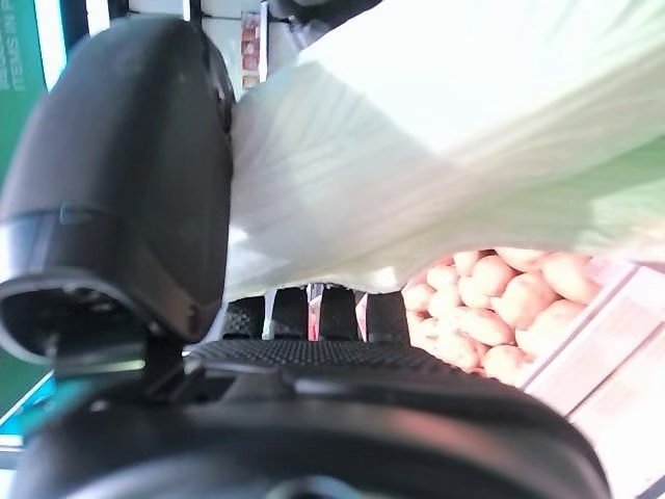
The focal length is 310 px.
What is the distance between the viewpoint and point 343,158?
0.087 meters

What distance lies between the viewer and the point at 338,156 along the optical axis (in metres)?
0.086

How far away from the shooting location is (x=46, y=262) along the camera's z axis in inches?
1.76

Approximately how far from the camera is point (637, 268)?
0.310 m

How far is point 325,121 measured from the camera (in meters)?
0.086

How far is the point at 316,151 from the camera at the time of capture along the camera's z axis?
8.6cm

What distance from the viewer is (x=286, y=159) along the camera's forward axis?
0.281ft

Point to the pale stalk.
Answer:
(437, 135)

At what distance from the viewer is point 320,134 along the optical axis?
3.39 inches
